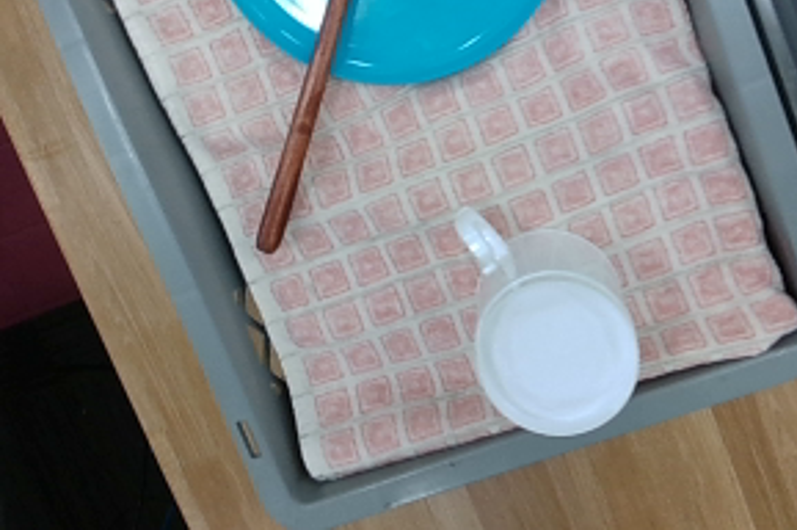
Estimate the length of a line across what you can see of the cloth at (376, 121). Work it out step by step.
Actual span: about 24.9 cm
Endpoints: (206, 181), (685, 13)
Apparent span = sqrt((685 - 206)^2 + (181 - 13)^2) = 508 px
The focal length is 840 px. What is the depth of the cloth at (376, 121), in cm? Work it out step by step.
Depth = focal length * actual span / apparent span = 840 * 24.9 / 508 = 41.2 cm
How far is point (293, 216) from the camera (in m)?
0.426
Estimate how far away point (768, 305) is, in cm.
39.2
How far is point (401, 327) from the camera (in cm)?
42.8
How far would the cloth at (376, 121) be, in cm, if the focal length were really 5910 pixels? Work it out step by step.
Depth = focal length * actual span / apparent span = 5910 * 24.9 / 508 = 289.7 cm
